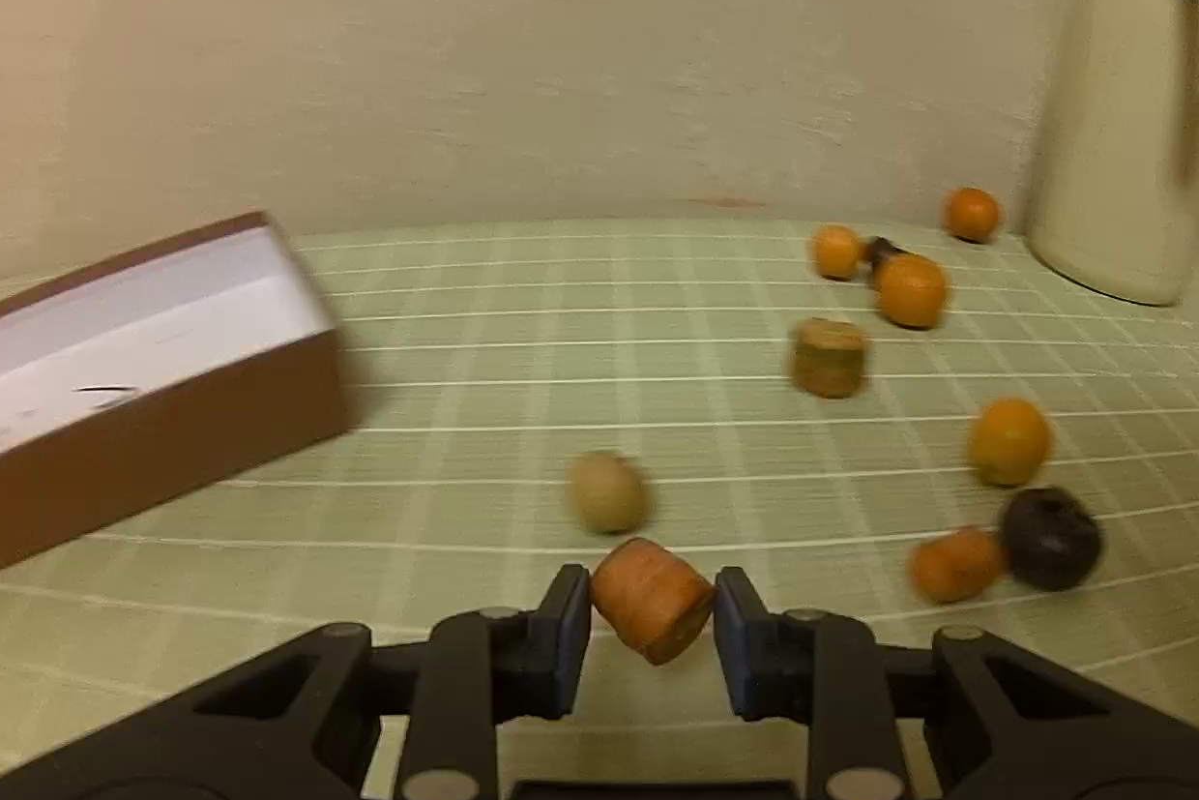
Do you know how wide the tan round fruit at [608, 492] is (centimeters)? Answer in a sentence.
To fit around the tan round fruit at [608, 492], the fingers should spread 2.9cm.

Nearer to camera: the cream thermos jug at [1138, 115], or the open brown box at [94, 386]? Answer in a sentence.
Of the cream thermos jug at [1138, 115] and the open brown box at [94, 386], nearest the camera position is the open brown box.

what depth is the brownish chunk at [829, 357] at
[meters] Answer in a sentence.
The range from the camera to the brownish chunk at [829, 357] is 0.295m.

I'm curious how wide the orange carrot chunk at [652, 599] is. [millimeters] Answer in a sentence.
In reality, the orange carrot chunk at [652, 599] is 27mm wide.

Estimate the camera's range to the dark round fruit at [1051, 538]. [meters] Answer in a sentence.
The z-distance from the camera to the dark round fruit at [1051, 538] is 0.204m.

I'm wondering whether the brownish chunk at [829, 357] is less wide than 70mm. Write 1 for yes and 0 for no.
1

